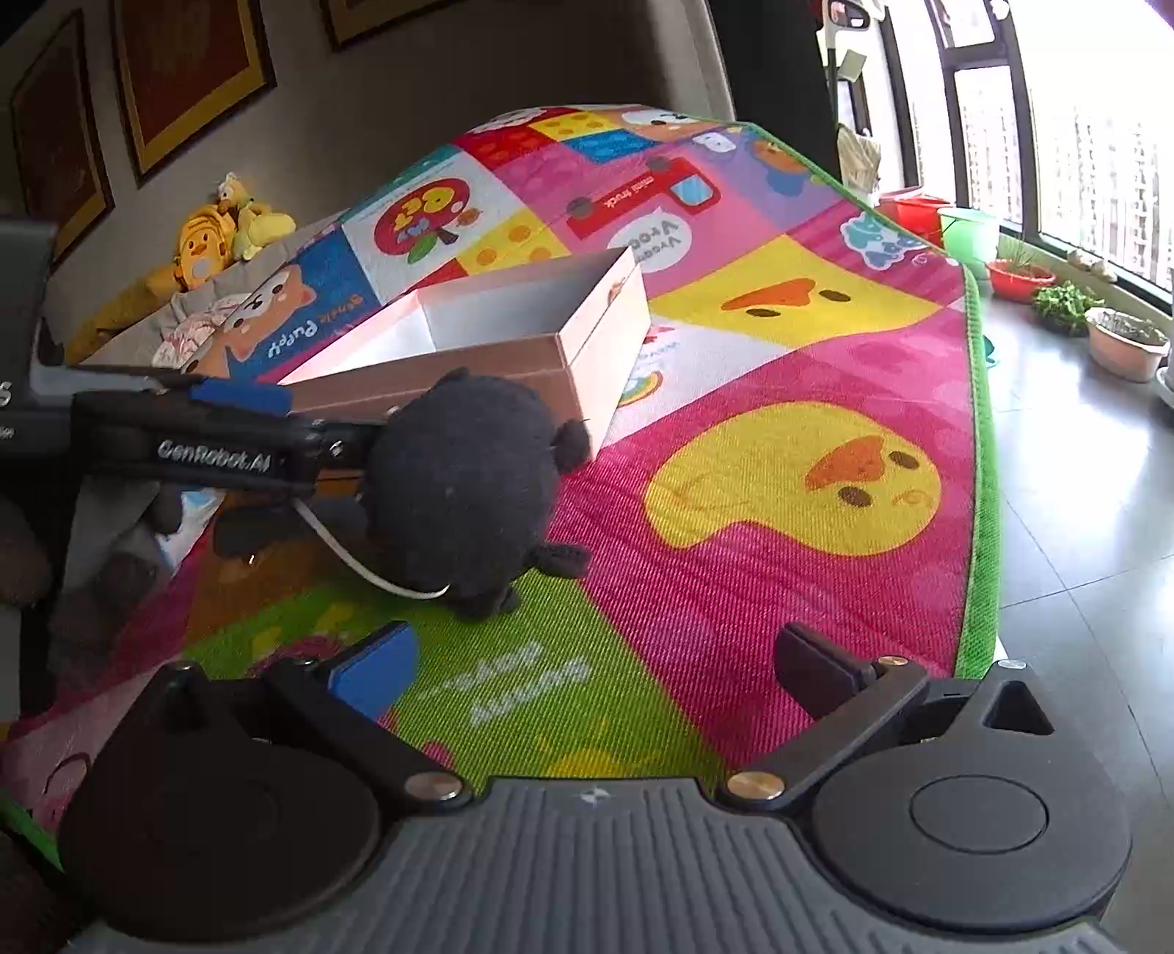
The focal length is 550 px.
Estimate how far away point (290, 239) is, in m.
1.19
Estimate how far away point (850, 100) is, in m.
2.59
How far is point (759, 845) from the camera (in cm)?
4.6
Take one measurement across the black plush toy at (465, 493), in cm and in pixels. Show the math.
Actual span ≈ 6.2 cm
Endpoints: (363, 493), (556, 493)
Apparent span = 556 − 363 = 193 px
